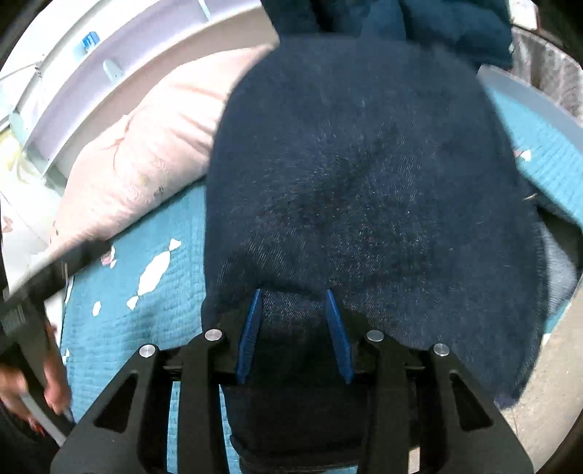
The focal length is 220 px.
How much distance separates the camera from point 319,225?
12.2 centimetres

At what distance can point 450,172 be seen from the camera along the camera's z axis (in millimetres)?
110

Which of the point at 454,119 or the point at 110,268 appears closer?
the point at 454,119

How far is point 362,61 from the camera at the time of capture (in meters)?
0.126

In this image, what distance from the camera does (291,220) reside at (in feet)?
0.398

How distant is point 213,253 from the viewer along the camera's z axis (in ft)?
0.437

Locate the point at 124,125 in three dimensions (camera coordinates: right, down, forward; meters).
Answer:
(-0.557, -0.375, 0.525)

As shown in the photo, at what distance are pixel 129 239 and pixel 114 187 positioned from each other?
0.152 metres

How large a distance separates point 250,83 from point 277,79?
2.8 cm

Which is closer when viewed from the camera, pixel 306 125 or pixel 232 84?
pixel 306 125

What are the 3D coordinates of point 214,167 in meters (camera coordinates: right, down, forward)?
(-0.058, -0.053, 0.157)

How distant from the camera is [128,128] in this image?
42.4 cm

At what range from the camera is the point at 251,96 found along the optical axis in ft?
0.487

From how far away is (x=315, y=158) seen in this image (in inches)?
4.81

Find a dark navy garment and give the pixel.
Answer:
(364, 175)

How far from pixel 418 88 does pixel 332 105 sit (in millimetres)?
73

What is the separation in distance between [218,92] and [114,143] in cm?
37.5

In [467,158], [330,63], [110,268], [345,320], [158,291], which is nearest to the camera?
[345,320]
